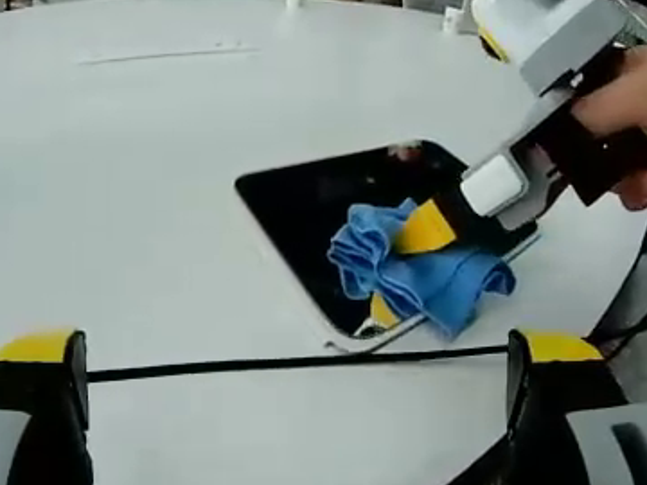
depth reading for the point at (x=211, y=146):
32.5 cm
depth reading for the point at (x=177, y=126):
34.1 cm
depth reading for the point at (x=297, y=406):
17.5 cm
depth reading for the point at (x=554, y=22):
12.6 cm
